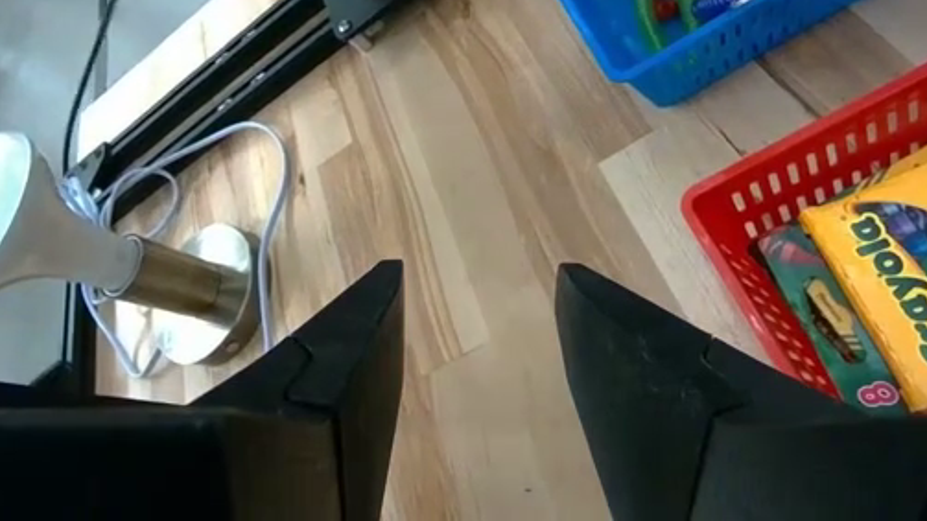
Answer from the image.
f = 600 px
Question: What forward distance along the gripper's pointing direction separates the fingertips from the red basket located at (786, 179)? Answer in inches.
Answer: 4.4 in

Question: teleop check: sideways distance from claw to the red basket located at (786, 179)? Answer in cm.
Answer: 12.0 cm right

